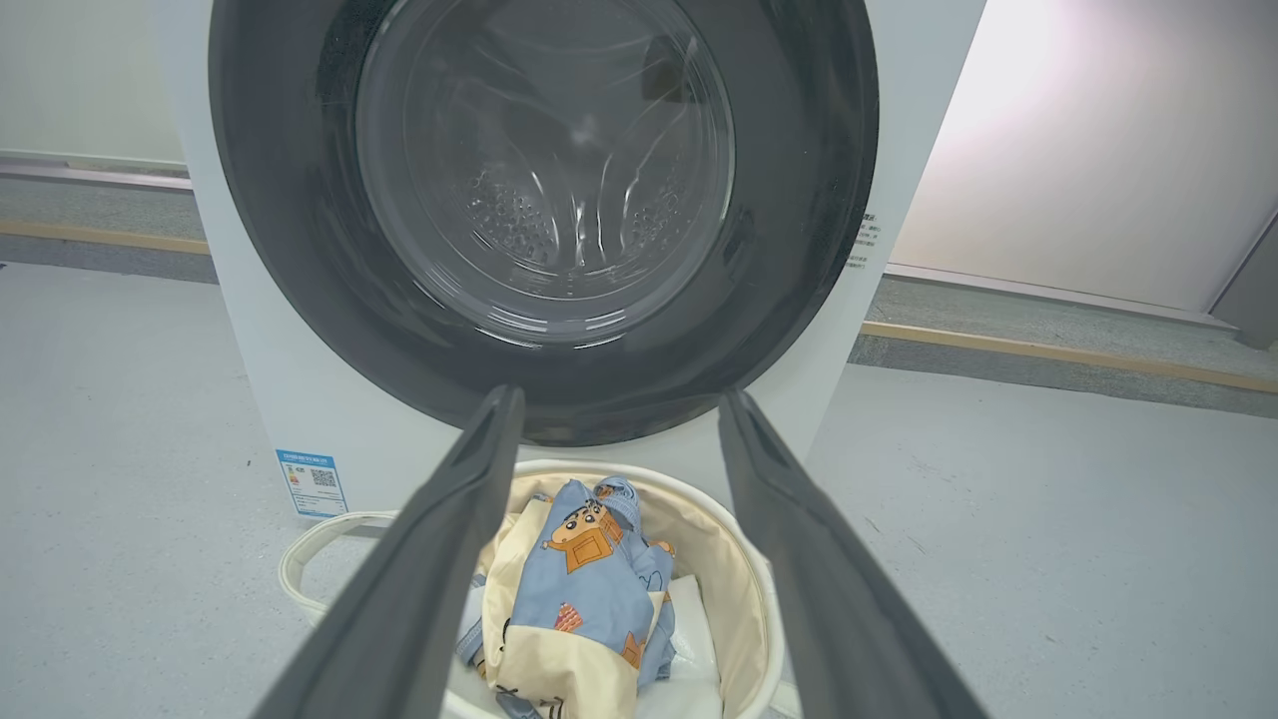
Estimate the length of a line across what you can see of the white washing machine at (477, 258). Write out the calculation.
Physical size ≈ 59.4 cm
Opposite edges: (214, 258), (887, 258)
Size in the image = 887 − 214 = 673 px
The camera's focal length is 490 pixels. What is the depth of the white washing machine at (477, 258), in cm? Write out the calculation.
Depth = focal length × physical size ÷ size in the image = 490 × 59.4 ÷ 673 = 43.2 cm
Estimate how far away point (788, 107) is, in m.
0.34
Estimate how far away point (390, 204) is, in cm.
42.2
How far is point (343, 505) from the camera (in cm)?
60.2
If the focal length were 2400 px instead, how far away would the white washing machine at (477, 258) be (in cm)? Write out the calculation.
Depth = focal length × physical size ÷ size in the image = 2400 × 59.4 ÷ 673 = 211.8 cm
